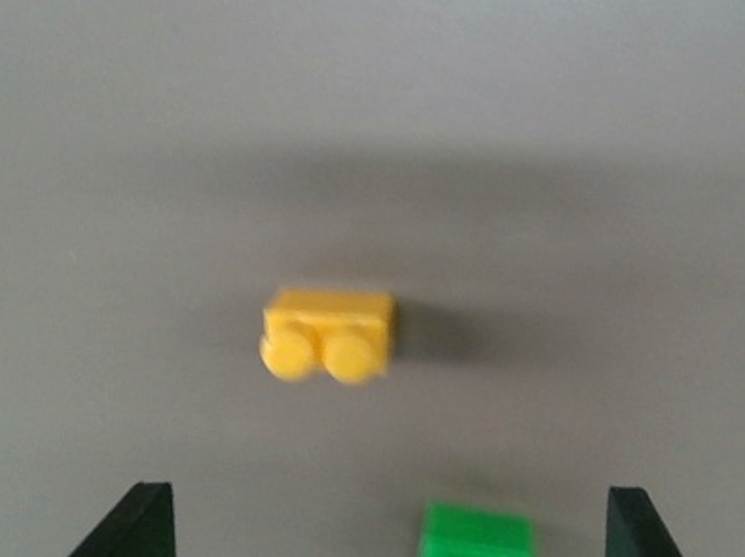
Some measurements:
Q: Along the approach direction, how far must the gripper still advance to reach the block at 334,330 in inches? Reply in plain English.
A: Something like 8.4 inches.
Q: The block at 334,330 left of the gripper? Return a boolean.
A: True
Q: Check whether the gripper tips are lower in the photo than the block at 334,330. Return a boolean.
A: True.
